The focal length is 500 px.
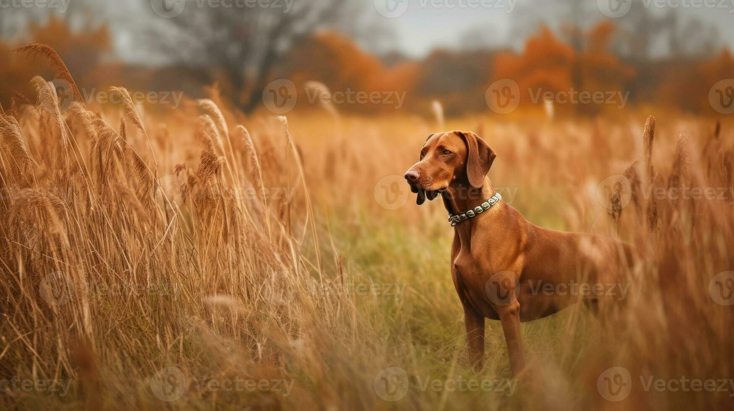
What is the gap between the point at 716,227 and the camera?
2680 millimetres

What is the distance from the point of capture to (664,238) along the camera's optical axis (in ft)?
9.32

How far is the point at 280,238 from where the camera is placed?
374cm

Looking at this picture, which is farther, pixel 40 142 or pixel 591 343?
pixel 40 142

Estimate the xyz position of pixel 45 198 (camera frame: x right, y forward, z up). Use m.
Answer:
(-1.71, 2.67, 0.03)

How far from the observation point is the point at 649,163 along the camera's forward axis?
118 inches

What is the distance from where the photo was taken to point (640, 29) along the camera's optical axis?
16.3m

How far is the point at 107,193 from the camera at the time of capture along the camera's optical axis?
324cm

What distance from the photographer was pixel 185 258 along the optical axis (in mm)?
3283

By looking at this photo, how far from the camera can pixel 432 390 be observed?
2.57m

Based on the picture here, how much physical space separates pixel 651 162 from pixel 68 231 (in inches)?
140

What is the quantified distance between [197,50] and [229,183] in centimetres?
1829

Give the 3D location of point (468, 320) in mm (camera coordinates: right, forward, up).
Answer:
(628, 3107, -713)

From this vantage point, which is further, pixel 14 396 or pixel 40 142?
pixel 40 142

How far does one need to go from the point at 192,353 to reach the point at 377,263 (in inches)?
101

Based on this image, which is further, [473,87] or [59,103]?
[473,87]

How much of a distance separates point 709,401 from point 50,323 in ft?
11.4

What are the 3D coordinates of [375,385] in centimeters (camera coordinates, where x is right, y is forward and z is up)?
(4, 249, -89)

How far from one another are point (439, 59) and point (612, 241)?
17884mm

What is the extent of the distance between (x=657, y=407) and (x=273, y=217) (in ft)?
9.13

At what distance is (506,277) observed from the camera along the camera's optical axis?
9.30 feet

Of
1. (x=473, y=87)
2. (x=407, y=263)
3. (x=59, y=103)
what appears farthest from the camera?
(x=473, y=87)

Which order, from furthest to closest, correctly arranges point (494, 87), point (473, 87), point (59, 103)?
point (473, 87), point (494, 87), point (59, 103)
